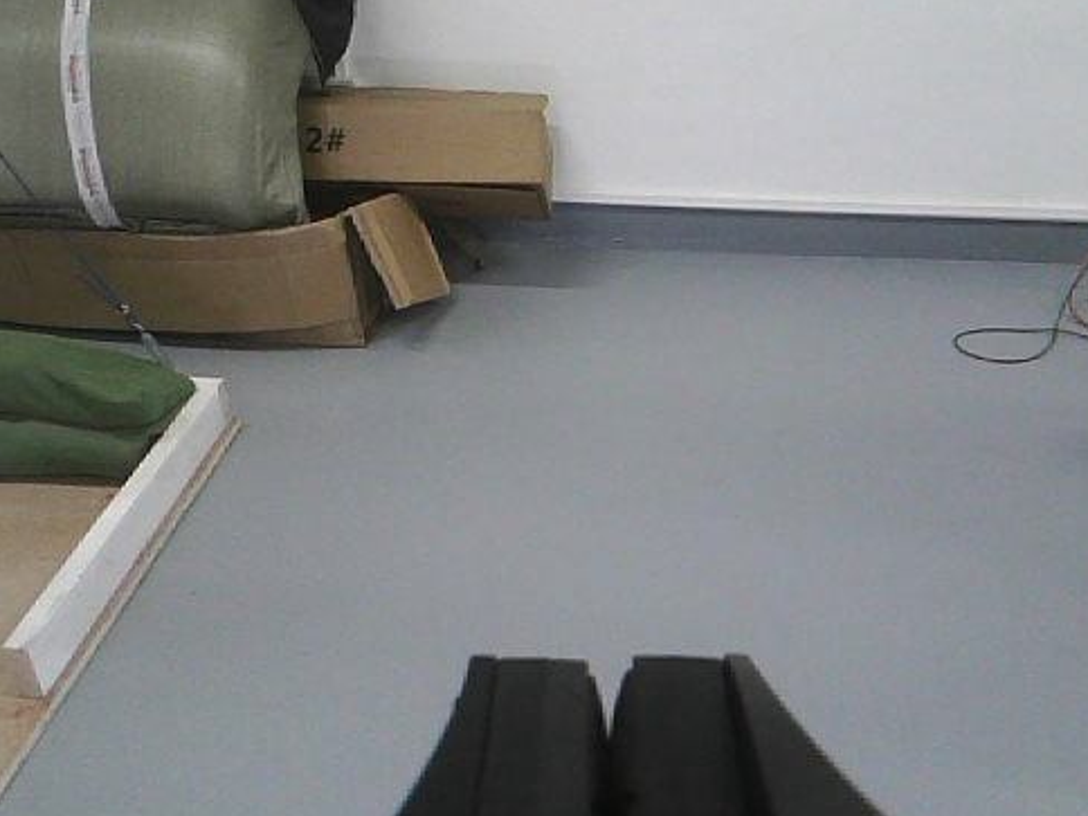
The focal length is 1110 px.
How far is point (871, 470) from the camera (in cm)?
182.2
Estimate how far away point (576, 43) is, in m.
2.392
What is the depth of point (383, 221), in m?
2.146
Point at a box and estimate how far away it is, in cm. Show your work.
Pixel: (466, 153)
Edges: (425, 91), (425, 214)
Span in the image = 214 - 91 = 123 px
Real span ≈ 25.7 cm
Depth = focal length · real span / span in the image = 1110 · 25.7 / 123 = 231.9 cm
